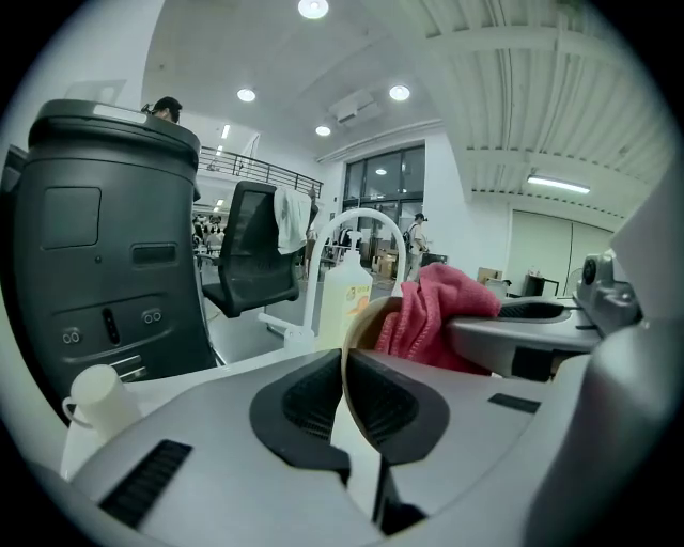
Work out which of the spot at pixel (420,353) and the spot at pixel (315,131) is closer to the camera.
spot at pixel (420,353)

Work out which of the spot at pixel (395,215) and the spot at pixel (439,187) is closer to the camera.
spot at pixel (439,187)

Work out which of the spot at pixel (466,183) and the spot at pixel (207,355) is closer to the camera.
spot at pixel (207,355)

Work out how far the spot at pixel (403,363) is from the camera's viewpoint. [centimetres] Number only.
8

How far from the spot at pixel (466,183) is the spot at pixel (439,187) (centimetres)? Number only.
121

